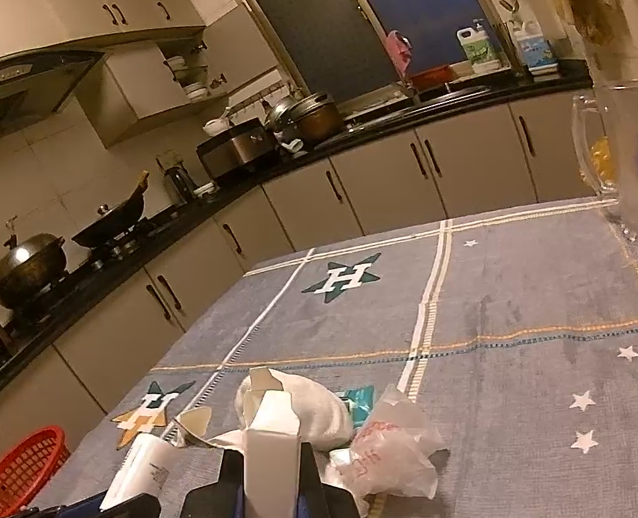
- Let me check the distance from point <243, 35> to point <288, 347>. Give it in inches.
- They're about 83.5 inches apart.
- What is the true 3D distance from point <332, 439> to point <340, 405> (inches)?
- About 0.8 inches, straight-line.
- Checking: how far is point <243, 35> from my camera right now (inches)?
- 78.2 inches from the camera.
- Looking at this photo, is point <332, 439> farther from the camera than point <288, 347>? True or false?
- false
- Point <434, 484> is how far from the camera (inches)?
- Maybe 6.6 inches.
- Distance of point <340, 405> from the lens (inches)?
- I'd estimate 8.5 inches.
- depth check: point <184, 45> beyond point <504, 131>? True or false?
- true
